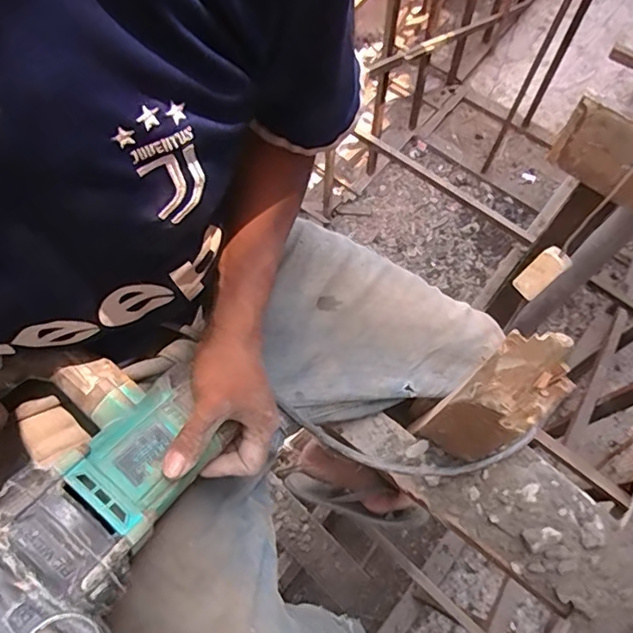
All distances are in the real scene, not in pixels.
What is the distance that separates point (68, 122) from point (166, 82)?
4.4cm

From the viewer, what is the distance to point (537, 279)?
41.42 inches

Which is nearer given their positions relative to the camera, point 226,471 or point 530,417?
point 530,417

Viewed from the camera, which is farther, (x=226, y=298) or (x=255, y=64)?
(x=226, y=298)

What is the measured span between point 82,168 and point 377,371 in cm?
38.5

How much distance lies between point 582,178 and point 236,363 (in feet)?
2.377

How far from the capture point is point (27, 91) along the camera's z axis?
0.634 ft

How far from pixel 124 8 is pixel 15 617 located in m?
0.338

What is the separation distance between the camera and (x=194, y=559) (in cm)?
45.6

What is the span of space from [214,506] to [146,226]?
0.297 metres

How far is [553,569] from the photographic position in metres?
0.508

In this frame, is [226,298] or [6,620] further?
[226,298]

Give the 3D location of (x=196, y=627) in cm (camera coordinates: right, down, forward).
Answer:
(-9.9, 25.8, 43.8)

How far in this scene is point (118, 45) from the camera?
202mm

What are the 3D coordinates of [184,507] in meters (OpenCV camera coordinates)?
(-0.118, 0.171, 0.473)

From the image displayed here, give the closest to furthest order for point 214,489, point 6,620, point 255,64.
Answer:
1. point 255,64
2. point 6,620
3. point 214,489

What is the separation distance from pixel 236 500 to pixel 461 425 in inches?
8.65

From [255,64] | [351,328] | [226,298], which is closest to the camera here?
[255,64]

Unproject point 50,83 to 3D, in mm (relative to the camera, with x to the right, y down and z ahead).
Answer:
(-99, -87, 197)

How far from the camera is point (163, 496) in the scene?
0.385 meters

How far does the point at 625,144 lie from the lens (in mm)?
786

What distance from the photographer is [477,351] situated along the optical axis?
60.0 centimetres

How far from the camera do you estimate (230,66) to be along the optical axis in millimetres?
238
